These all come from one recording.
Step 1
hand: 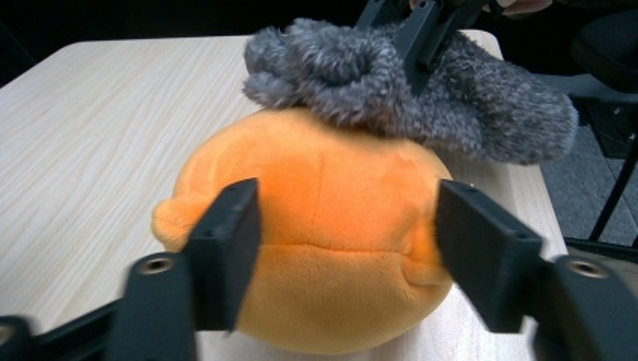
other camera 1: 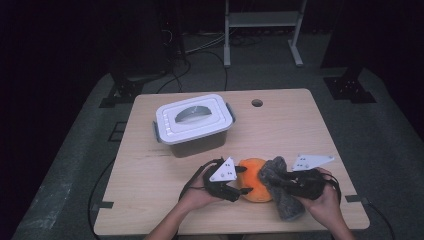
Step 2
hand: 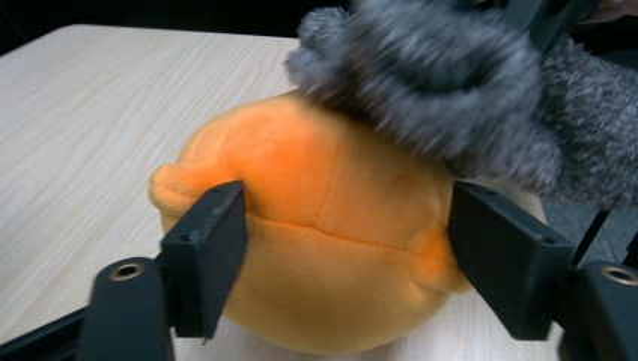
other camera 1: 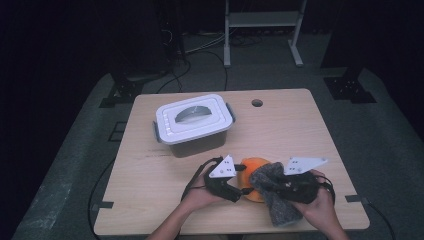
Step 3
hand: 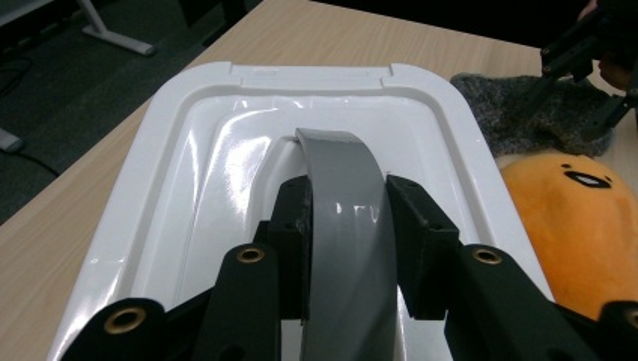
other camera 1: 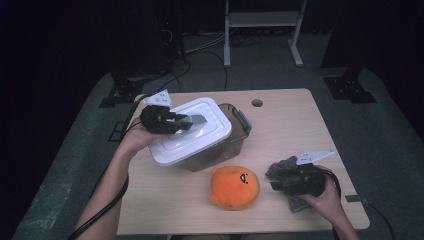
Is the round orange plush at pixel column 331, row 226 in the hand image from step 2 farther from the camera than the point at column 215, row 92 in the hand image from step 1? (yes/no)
No
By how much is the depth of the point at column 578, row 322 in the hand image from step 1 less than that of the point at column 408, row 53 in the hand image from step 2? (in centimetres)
2.8 cm
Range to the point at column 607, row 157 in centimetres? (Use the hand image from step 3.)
37.2 cm
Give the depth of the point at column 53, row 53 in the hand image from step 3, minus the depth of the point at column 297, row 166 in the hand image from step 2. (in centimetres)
166.1 cm
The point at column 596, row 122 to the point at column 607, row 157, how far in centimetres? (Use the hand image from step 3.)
13.5 cm
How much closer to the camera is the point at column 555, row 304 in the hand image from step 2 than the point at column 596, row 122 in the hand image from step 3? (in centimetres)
20.9 cm
